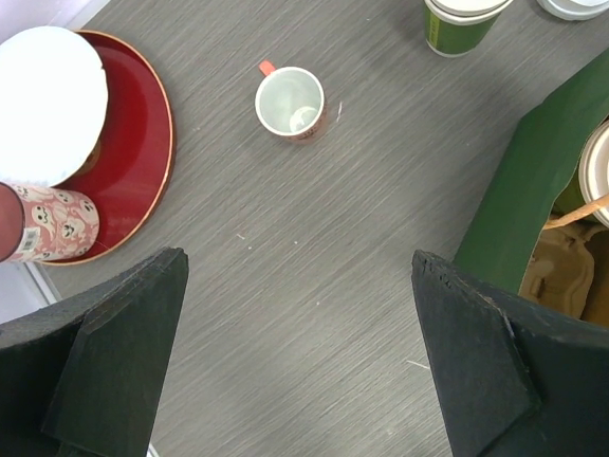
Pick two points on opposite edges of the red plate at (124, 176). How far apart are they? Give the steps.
Physical size ~ 25.9 cm
Edges: (104, 253), (133, 49)
Size in pixels = sqrt((133 - 104)**2 + (253 - 49)**2) = 206 px
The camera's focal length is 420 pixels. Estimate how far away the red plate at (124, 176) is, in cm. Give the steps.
Depth = focal length * physical size / size in pixels = 420 * 25.9 / 206 = 52.8 cm
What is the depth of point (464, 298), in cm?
10.2
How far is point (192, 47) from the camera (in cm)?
52.5
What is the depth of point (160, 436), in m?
0.496
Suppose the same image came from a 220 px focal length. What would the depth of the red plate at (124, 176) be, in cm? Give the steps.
Depth = focal length * physical size / size in pixels = 220 * 25.9 / 206 = 27.7 cm
